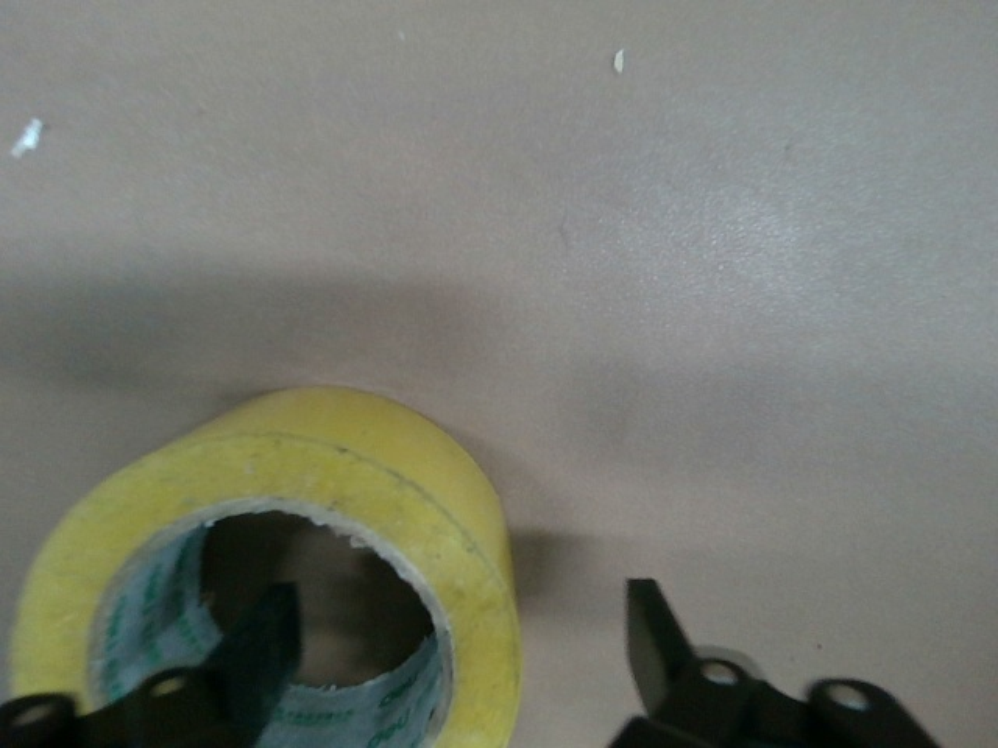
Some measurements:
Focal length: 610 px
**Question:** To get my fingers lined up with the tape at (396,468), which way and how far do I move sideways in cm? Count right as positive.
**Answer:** -1.1

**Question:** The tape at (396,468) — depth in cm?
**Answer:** 12.2

